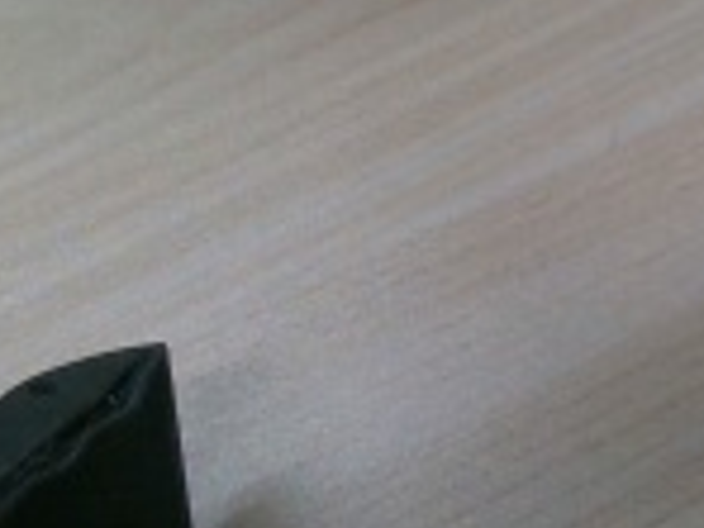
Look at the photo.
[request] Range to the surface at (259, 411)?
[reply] It's roughly 4 inches from the lens.
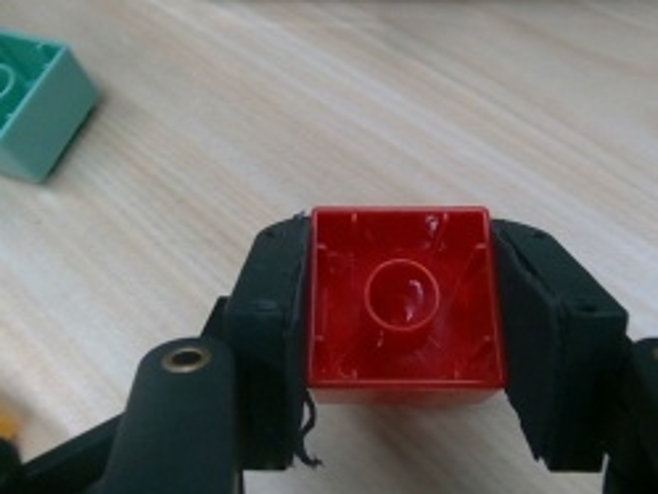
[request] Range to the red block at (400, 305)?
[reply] It's roughly 4 inches from the lens.
